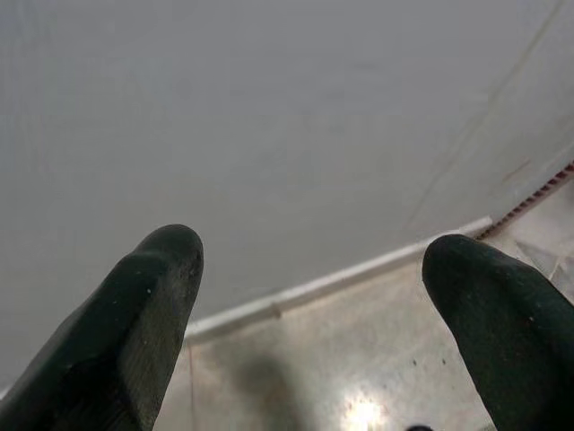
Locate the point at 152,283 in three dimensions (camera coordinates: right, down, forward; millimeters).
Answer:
(-27, 12, 70)

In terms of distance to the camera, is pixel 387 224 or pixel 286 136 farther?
pixel 387 224

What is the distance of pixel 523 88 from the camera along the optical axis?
1.180 ft

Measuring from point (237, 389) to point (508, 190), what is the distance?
24.48 inches

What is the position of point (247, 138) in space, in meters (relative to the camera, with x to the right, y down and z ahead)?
(-0.033, -0.059, 0.267)

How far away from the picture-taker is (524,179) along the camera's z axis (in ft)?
2.106

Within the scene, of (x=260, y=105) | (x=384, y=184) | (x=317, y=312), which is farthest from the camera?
(x=317, y=312)

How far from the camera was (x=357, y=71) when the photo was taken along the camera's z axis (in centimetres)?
25.1

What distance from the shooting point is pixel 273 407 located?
0.665 meters

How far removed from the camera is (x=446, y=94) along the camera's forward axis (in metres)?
0.317

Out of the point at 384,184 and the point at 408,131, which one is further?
the point at 384,184

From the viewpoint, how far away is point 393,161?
0.386 metres

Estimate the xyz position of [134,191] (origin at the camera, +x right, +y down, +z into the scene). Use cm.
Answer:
(-11.7, -2.0, 26.8)

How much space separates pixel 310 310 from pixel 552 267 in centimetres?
58.5

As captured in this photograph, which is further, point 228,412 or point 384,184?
point 228,412

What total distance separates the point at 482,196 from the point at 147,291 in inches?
26.36

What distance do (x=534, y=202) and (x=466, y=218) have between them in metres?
0.130

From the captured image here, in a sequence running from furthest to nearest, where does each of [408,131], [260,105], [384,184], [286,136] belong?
[384,184] → [408,131] → [286,136] → [260,105]

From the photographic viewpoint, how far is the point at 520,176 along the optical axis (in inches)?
24.22

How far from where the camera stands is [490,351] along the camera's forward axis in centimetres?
7.6

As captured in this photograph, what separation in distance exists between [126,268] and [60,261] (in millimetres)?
290

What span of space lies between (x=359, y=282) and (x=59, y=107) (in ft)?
2.204

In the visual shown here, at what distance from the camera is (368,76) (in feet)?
0.853
